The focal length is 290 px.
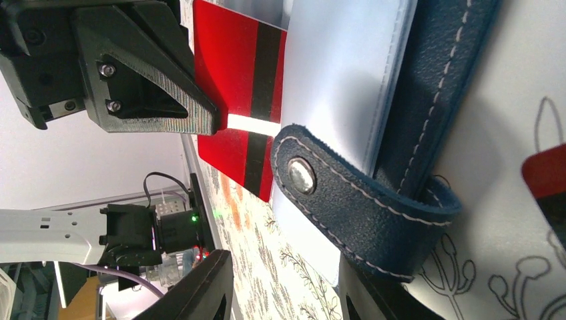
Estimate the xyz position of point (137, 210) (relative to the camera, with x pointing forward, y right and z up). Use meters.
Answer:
(0.433, -0.222, -0.073)

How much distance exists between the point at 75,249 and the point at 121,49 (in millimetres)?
338

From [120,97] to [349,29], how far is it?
0.14 meters

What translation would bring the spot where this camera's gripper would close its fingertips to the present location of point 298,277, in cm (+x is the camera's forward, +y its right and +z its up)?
(5.3, 0.6, -2.6)

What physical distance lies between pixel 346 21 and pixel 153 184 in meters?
0.79

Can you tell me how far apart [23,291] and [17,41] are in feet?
17.48

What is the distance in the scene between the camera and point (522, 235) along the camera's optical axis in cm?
5.0

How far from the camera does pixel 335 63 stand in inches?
2.96

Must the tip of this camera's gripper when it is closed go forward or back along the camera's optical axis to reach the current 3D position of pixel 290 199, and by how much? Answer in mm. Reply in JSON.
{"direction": "back", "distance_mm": 21}

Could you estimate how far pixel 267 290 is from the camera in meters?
0.21

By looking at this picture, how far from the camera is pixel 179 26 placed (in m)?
0.16

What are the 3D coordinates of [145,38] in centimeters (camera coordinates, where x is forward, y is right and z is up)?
(13.5, -6.6, 5.9)

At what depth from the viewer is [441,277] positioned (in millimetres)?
67

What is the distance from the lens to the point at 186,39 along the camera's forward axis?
0.529 feet

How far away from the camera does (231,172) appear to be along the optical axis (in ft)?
0.51

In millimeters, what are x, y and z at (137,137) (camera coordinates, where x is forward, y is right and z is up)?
(669, -345, 58)

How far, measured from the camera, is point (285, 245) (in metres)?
0.16

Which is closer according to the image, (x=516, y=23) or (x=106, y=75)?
(x=516, y=23)

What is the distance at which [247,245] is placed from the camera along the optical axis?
9.49 inches

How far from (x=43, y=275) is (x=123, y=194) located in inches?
198.76

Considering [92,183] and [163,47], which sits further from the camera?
[92,183]

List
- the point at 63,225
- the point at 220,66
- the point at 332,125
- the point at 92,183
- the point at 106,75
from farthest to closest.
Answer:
1. the point at 92,183
2. the point at 63,225
3. the point at 106,75
4. the point at 220,66
5. the point at 332,125

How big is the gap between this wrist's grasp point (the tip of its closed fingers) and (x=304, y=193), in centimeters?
3.8

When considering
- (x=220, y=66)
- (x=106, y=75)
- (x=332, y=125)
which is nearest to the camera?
(x=332, y=125)

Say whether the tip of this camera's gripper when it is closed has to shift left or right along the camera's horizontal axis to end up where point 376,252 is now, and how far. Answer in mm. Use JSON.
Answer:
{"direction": "right", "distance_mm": 17}

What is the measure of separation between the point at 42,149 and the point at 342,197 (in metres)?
0.75

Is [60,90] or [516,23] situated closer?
[516,23]
